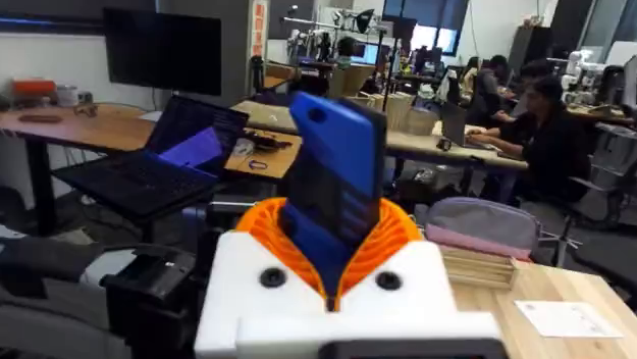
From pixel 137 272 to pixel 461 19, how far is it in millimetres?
6241

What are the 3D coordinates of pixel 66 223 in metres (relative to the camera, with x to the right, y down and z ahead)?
(-1.439, 0.254, 2.148)

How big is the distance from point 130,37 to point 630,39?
5270 mm

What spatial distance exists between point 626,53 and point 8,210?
5820 mm

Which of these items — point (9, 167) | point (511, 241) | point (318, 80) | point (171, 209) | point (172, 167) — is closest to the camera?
point (511, 241)

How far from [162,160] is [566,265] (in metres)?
2.379

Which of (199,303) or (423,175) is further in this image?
(423,175)

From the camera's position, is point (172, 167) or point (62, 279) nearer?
point (62, 279)

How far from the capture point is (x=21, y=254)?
344 millimetres

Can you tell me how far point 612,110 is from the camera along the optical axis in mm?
3407

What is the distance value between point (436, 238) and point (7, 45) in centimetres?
196.4

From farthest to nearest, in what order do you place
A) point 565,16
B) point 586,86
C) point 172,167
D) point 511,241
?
point 565,16, point 586,86, point 172,167, point 511,241

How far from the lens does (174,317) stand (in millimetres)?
316

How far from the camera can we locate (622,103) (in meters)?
3.159

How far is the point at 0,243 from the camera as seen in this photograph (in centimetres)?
35.3

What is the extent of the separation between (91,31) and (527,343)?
2.386 metres

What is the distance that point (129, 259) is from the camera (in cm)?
35.9

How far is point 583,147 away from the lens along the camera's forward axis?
2.128 meters

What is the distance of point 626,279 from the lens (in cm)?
173.3

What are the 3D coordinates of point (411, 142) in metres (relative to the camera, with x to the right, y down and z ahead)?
(0.530, -0.213, 2.122)

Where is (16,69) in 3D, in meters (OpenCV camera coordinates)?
(-1.370, -0.499, 1.700)

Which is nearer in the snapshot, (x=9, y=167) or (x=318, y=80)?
(x=9, y=167)

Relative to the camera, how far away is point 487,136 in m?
2.269
